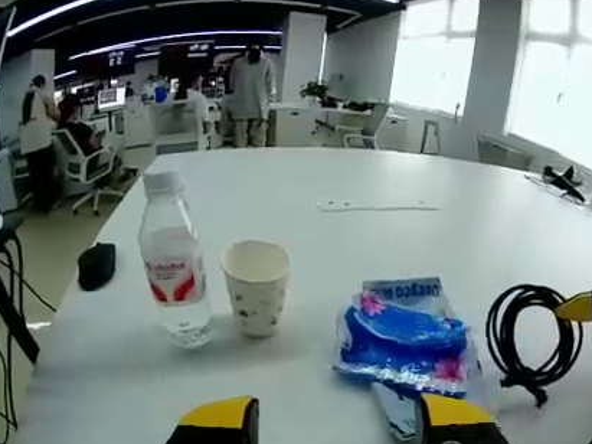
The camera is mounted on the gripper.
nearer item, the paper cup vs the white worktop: The paper cup.
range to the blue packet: 28.8 cm.
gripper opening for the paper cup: 5.5 cm.
